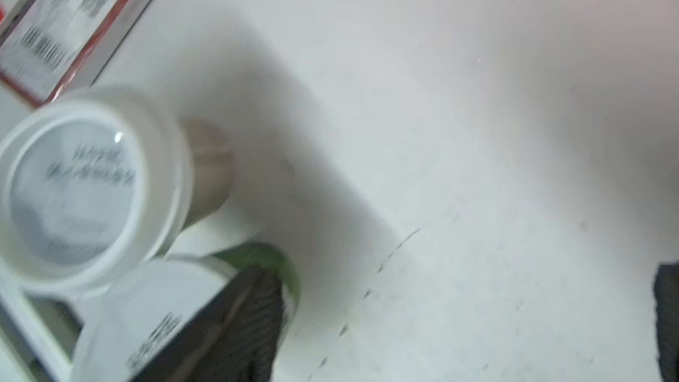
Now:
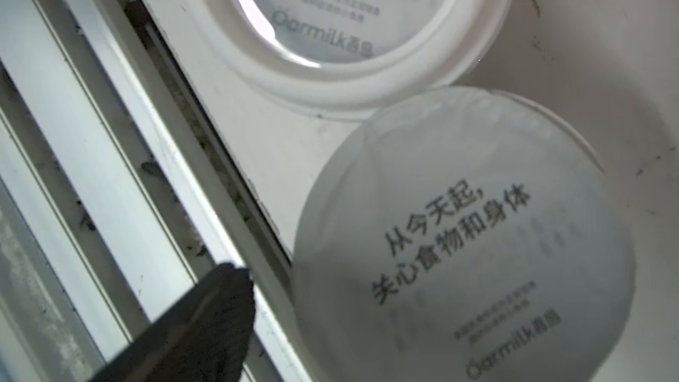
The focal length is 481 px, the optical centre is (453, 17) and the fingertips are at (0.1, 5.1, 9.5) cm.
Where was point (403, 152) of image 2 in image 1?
[128, 307]
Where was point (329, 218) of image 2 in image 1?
[90, 359]
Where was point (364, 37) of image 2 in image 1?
[103, 242]
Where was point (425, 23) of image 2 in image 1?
[124, 226]
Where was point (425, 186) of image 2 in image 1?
[146, 324]
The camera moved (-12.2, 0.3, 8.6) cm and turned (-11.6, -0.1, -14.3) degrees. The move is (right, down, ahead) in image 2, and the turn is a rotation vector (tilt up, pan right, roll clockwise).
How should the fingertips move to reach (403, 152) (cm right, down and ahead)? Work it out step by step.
Same point in image 1: (128, 307)
Lens distortion: small
With the camera's turn undone = (128, 307) rotated by (11.6, 0.1, 14.3) degrees = (109, 109)
Shift in x = 109 - 403 = -294 px
Pixels from centre = 109 - 453 = -344 px
Depth = (focal length * move right - pixels from centre * move ahead) / shift = (481 * (-12.2) - (-344) * 8.6) / (-294) = (-5868.2 - (-2958.4)) / (-294) = -2909.8 / (-294) = 9.9 cm
Right of the camera: about -1.0 cm
Down from the camera: about 2.6 cm
From the fingertips = (right, down, depth) - fingertips = (-1.0, 2.6, 9.9) - (0.1, 5.1, 9.5) = (-1.1, -2.5, 0.4) cm
Between the fingers? no
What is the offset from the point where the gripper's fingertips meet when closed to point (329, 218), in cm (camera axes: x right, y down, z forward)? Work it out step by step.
Same point in image 1: (90, 359)
Lens distortion: small
With the camera's turn undone = (90, 359) rotated by (11.6, 0.1, 14.3) degrees = (70, 144)
Shift in x = 70 - 329 = -259 px
Pixels from centre = 70 - 453 = -383 px
Depth = (focal length * move right - pixels from centre * move ahead) / shift = (481 * (-12.2) - (-383) * 8.6) / (-259) = (-5868.2 - (-3293.8)) / (-259) = -2574.4 / (-259) = 9.9 cm
Right of the camera: about -2.6 cm
Down from the camera: about 3.9 cm
From the fingertips = (right, down, depth) - fingertips = (-2.6, 3.9, 9.9) - (0.1, 5.1, 9.5) = (-2.7, -1.2, 0.4) cm
Between the fingers? maybe
